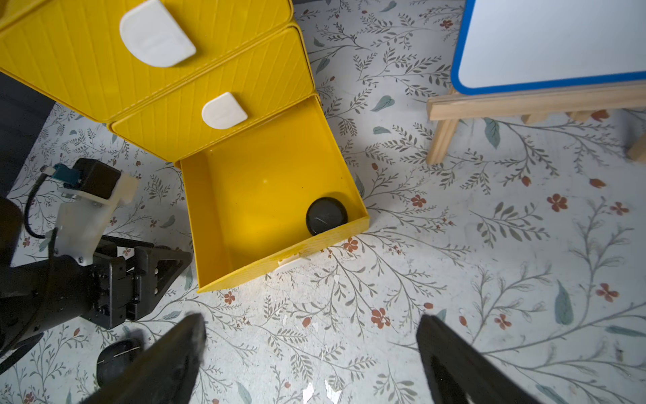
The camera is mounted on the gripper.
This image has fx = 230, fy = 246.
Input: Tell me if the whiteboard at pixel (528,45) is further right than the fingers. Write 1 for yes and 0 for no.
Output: 1
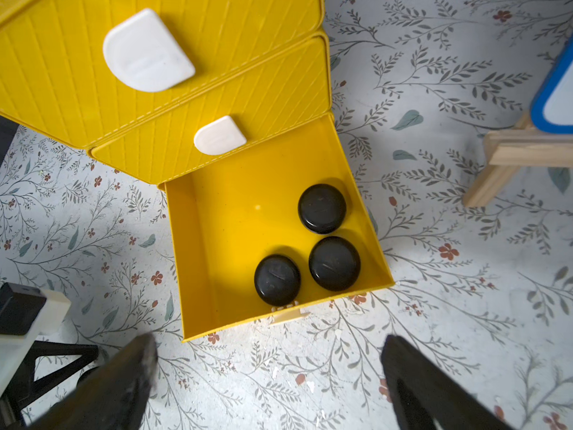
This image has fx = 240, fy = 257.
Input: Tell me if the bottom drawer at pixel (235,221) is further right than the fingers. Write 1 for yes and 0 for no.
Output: 0
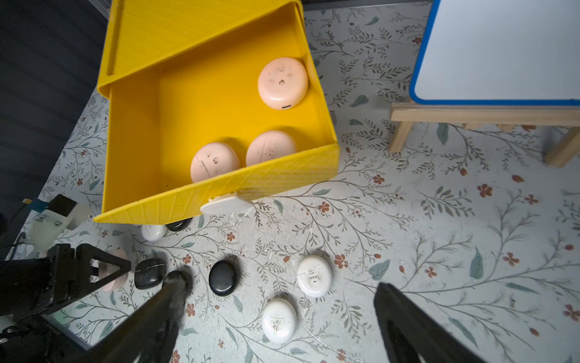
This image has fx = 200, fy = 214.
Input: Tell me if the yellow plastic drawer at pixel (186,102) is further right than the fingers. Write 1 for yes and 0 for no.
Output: 0
